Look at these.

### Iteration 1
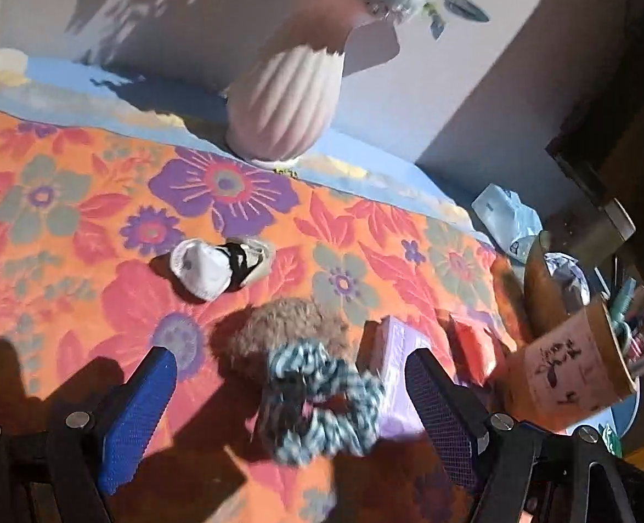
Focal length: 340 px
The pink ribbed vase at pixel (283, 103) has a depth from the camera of twenty-four centimetres.

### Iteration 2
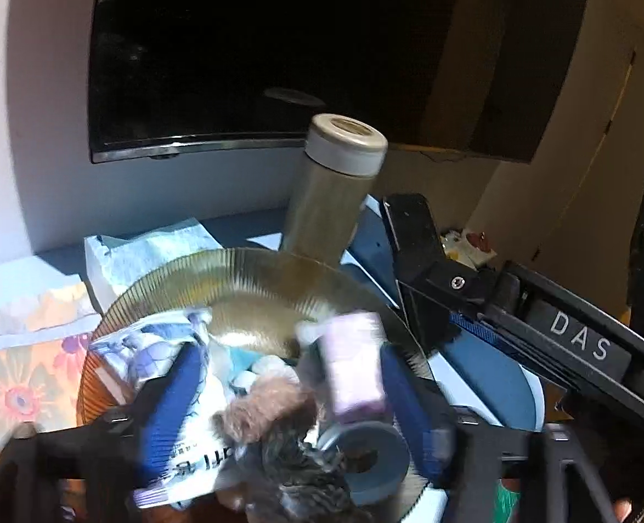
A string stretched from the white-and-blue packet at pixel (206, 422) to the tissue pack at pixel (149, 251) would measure seventeen centimetres.
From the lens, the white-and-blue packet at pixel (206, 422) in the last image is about seventeen centimetres away.
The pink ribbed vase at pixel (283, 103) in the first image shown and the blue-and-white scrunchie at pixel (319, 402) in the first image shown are twenty-one centimetres apart.
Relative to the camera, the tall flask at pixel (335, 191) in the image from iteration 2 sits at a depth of twenty-eight centimetres.
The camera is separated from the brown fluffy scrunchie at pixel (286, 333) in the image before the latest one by sixteen centimetres.
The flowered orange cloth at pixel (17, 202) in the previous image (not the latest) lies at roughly fifteen centimetres from the camera.
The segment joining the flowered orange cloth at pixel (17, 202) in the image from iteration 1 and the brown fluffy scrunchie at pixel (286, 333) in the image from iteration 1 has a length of nineteen centimetres.
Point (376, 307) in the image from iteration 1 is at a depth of twenty-five centimetres.
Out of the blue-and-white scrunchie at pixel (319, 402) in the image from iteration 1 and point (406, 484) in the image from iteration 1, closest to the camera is the blue-and-white scrunchie at pixel (319, 402) in the image from iteration 1.
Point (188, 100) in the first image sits thirty-one centimetres from the camera.
